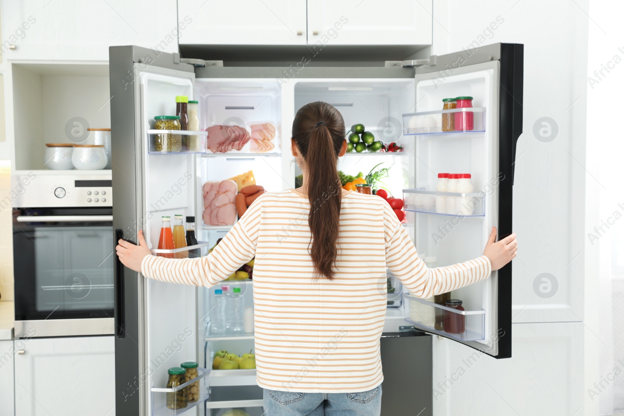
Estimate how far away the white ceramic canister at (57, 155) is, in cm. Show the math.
Edges: (44, 156), (71, 156)
True size: about 11.9 cm
Size in the image = 71 - 44 = 27 px
Focal length: about 460 px
Distance = focal length * true size / size in the image = 460 * 11.9 / 27 = 202.7 cm
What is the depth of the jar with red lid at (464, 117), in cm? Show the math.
Edges: (464, 96), (464, 130)
True size: about 11.7 cm
Size in the image = 130 - 96 = 34 px
Distance = focal length * true size / size in the image = 460 * 11.7 / 34 = 158.3 cm
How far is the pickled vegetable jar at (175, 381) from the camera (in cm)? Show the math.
Edges: (176, 367), (176, 409)
True size: about 15.4 cm
Size in the image = 409 - 367 = 42 px
Distance = focal length * true size / size in the image = 460 * 15.4 / 42 = 168.7 cm
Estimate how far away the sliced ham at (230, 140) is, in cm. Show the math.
Edges: (207, 138), (250, 138)
True size: about 19.0 cm
Size in the image = 250 - 207 = 43 px
Distance = focal length * true size / size in the image = 460 * 19.0 / 43 = 203.3 cm
